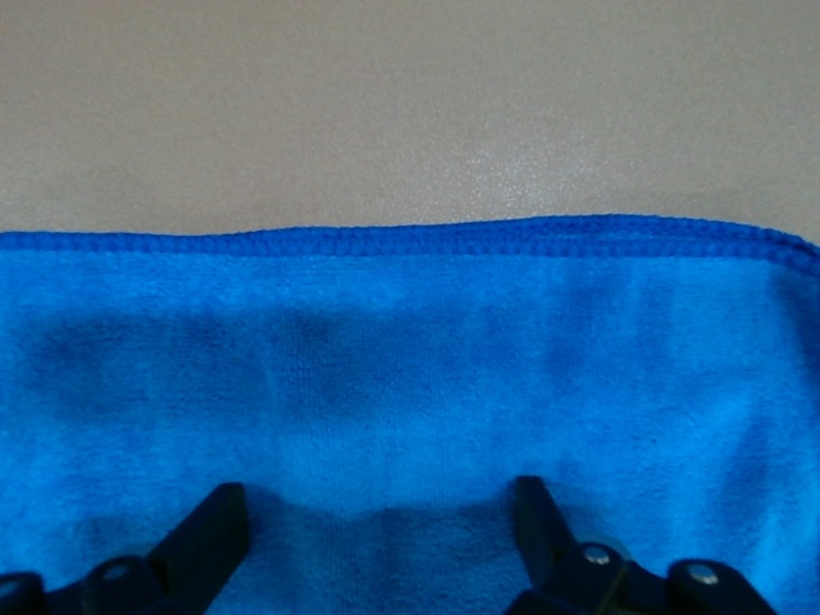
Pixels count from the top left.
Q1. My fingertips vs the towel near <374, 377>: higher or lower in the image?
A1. lower

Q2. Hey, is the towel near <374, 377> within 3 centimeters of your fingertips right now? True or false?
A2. false

